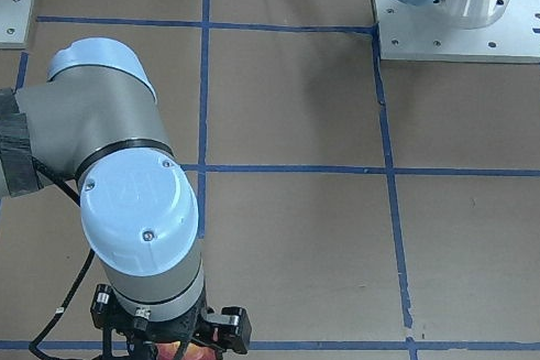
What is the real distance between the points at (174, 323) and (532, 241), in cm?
51.7
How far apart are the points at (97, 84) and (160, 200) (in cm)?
12.1
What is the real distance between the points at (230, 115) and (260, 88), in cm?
6.4
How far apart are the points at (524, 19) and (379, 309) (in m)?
0.516
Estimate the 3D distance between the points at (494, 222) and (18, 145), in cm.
62.0
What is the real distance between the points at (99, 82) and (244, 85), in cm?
49.9
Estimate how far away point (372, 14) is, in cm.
110.3
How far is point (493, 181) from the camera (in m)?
0.984
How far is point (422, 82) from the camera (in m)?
1.055
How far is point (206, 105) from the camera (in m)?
1.023
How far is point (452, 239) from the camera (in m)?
0.939
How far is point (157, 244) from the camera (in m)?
0.500
